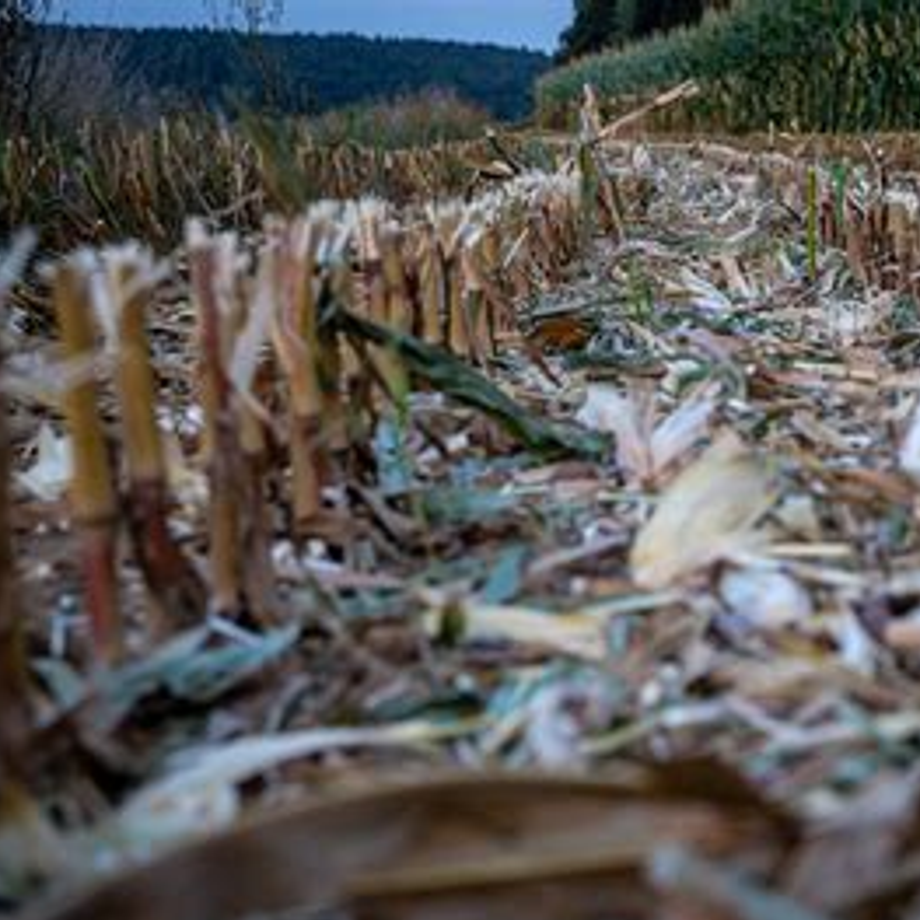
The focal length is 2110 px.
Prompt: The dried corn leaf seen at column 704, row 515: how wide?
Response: roughly 0.06 m

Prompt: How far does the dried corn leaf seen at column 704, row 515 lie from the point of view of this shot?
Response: Roughly 1.32 m.

